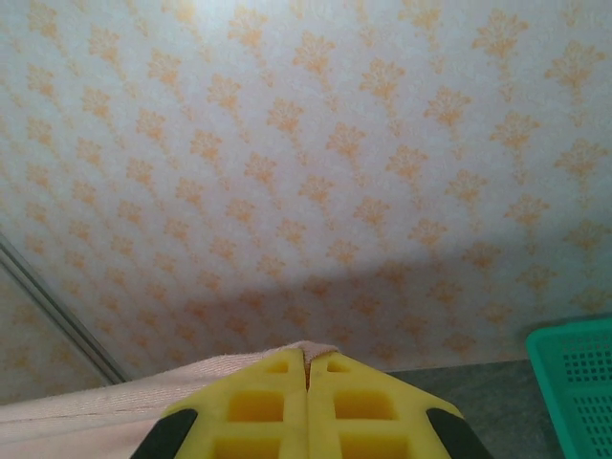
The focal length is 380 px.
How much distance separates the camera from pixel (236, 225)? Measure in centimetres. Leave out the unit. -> 65.8
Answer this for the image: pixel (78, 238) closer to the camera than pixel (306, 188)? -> no
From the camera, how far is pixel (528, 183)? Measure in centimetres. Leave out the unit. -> 51.6
